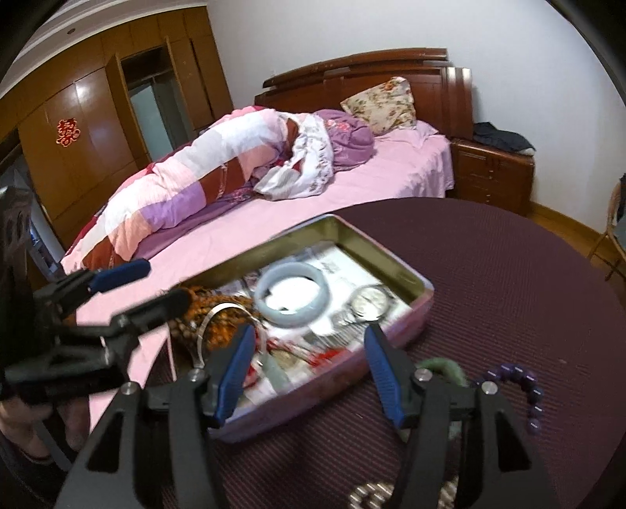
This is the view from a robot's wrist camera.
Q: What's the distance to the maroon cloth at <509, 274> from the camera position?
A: about 192 millimeters
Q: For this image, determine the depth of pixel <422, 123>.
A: about 1121 millimeters
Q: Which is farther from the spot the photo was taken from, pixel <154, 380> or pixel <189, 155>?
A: pixel <189, 155>
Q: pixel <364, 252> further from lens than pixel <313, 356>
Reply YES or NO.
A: YES
